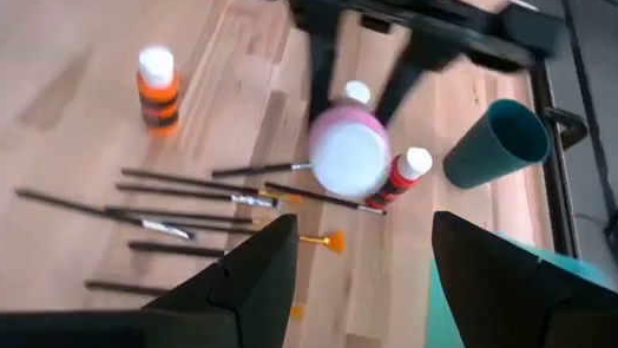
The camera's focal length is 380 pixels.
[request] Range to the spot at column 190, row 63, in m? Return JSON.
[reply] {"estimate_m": 0.442}
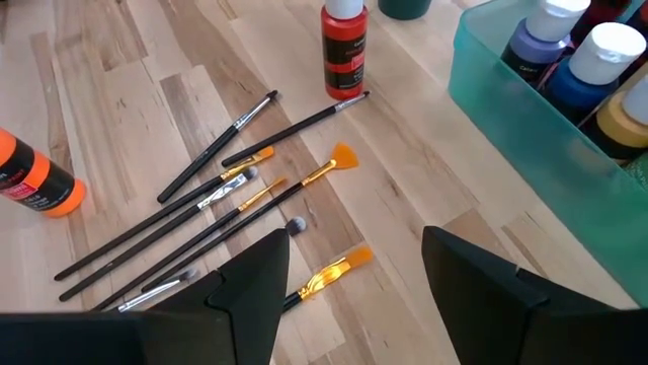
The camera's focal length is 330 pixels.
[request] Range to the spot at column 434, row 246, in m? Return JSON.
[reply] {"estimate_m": 0.094}
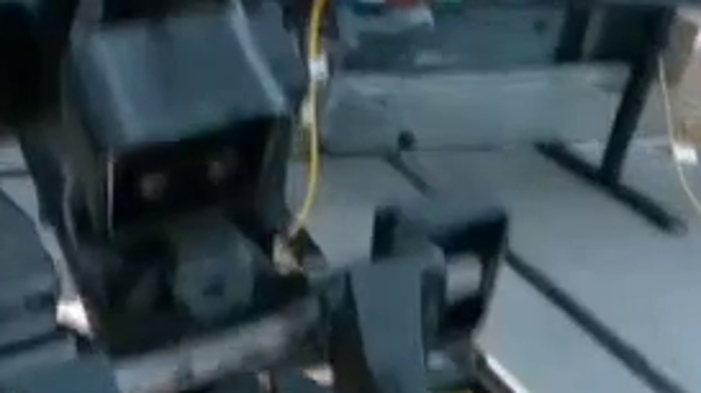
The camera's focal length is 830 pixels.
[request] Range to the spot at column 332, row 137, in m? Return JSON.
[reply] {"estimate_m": 3.538}
